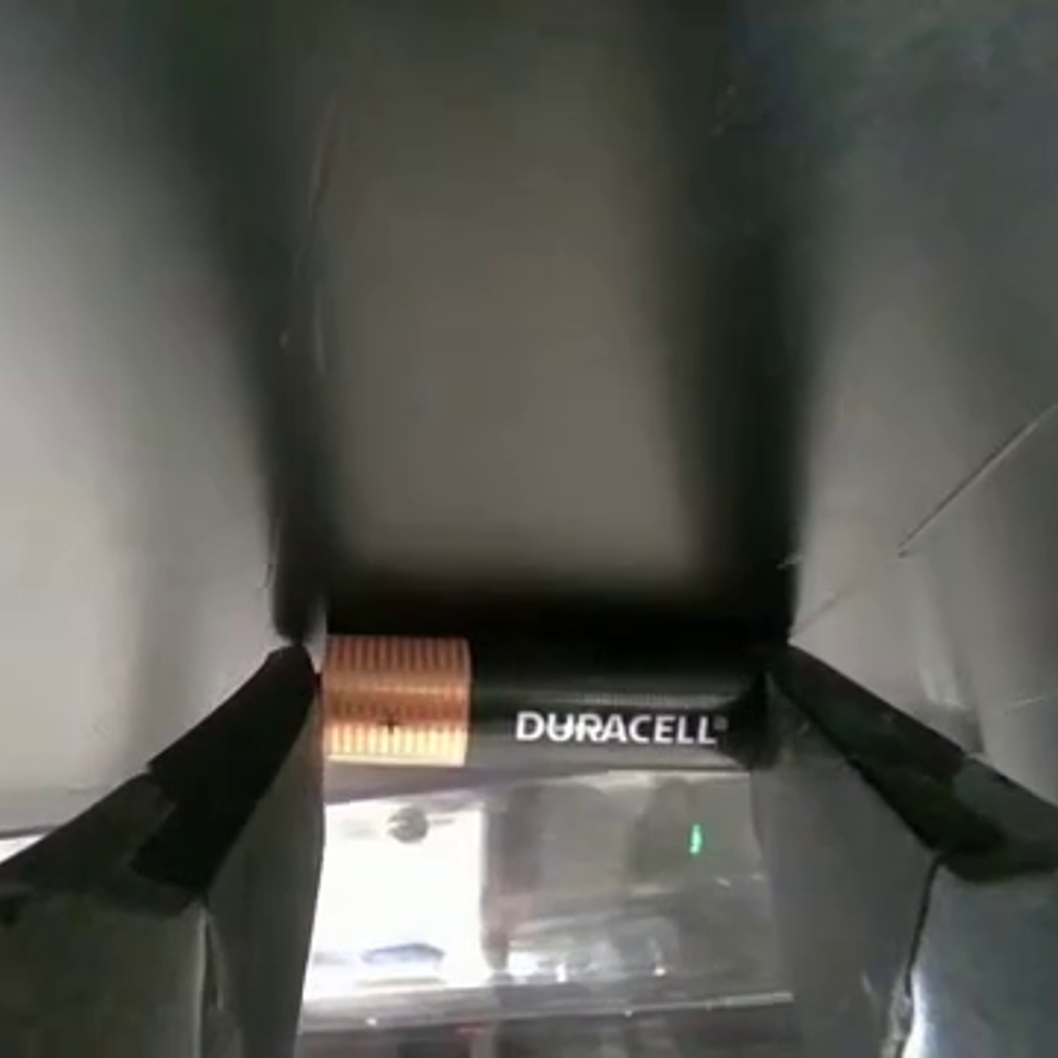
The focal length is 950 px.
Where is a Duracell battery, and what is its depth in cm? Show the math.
Position in the image: (445, 703)
Edges: (323, 698), (755, 714)
Size in pixels = sqrt((755 - 323)^2 + (714 - 698)^2) = 432 px
Actual size: about 4.1 cm
Depth = focal length * actual size / size in pixels = 950 * 4.1 / 432 = 9.0 cm
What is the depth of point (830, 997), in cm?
7.3
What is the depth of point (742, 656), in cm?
10.0
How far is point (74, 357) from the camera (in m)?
0.074
